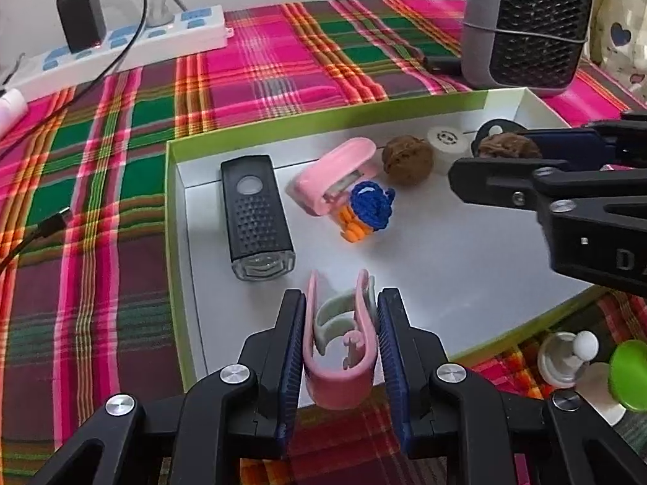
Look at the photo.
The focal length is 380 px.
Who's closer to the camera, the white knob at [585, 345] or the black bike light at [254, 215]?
The white knob.
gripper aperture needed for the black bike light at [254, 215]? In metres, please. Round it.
0.03 metres.
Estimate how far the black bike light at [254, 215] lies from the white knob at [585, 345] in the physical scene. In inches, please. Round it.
6 inches.
